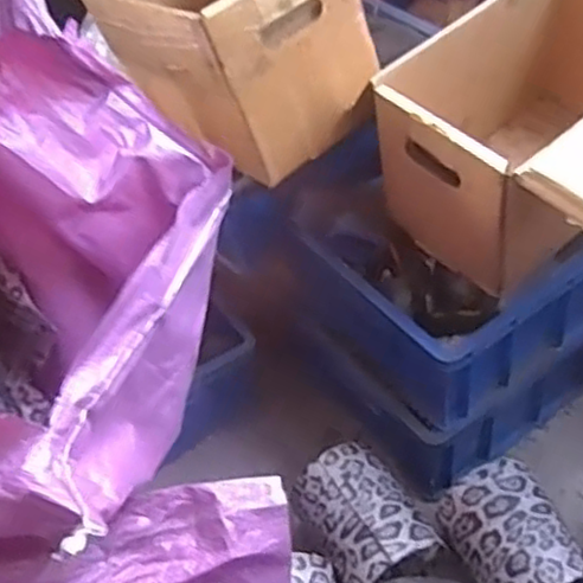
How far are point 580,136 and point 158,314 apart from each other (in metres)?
0.422

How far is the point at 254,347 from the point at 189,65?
0.401 meters

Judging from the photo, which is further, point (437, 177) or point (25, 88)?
point (437, 177)

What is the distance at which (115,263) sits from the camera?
0.756m

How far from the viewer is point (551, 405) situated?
107.5 centimetres

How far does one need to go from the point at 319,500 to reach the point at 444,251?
1.064 feet

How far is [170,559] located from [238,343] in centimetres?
43.3

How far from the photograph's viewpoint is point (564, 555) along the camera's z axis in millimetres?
822

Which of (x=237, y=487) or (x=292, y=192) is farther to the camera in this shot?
(x=292, y=192)

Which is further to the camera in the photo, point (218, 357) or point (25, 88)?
point (218, 357)

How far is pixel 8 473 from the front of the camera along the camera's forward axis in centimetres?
54.8

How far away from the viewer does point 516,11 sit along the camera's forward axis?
2.993ft

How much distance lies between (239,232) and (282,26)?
9.74 inches

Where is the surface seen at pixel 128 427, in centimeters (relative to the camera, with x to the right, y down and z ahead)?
(-13.4, 11.3, 66.3)

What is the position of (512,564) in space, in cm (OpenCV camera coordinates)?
(23.8, 29.4, 83.1)

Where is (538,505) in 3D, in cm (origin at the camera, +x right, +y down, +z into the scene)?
(27.7, 24.0, 86.8)

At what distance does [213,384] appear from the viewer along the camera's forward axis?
1070 mm

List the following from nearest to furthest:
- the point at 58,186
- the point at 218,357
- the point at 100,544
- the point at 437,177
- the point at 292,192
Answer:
the point at 100,544
the point at 58,186
the point at 437,177
the point at 292,192
the point at 218,357

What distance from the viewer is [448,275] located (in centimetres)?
101.7

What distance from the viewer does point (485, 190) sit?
0.774 m

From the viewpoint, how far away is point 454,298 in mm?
1018

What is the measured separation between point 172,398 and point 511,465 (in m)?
0.434

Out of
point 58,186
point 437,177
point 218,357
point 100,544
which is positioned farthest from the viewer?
point 218,357
